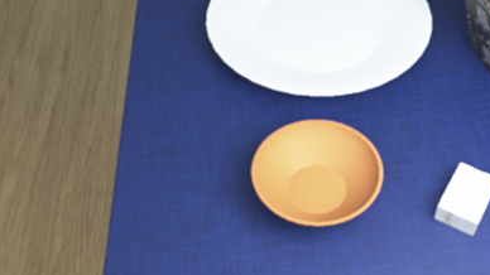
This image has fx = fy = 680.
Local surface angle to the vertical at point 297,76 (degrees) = 70
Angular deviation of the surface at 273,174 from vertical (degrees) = 49
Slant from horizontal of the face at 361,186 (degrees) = 41
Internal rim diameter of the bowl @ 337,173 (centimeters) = 10.8
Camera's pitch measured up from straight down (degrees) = 40
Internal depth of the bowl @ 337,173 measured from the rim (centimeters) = 2.9
